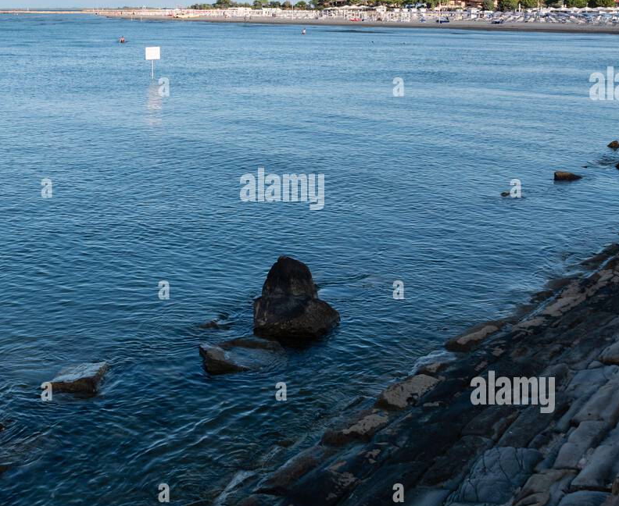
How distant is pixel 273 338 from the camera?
22830mm

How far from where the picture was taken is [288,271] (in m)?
23.6

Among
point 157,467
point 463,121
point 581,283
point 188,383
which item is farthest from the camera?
point 463,121

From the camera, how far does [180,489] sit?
1586 cm

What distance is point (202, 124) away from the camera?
2520 inches

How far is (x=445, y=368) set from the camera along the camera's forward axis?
2105 cm

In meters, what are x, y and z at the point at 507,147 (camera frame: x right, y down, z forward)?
(13.75, -7.32, 54.30)

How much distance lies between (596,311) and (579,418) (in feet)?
29.2

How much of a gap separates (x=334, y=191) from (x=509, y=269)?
43.9 ft

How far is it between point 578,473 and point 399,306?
12266mm

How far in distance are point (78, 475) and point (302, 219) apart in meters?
20.5

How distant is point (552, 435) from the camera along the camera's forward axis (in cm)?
1592

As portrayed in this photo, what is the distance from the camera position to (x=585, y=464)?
13705mm

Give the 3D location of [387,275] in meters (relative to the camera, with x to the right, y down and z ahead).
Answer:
(2.82, 0.80, 28.40)

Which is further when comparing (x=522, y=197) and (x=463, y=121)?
(x=463, y=121)

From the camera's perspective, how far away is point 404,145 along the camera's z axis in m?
54.8

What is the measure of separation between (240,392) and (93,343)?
16.9ft

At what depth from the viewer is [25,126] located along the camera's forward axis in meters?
62.0

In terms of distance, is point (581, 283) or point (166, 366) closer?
point (166, 366)

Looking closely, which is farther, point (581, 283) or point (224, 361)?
point (581, 283)

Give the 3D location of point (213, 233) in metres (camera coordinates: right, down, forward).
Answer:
(-4.08, -0.85, 32.90)

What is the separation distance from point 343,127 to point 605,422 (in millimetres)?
49144

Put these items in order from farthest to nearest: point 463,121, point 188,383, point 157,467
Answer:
point 463,121 > point 188,383 > point 157,467
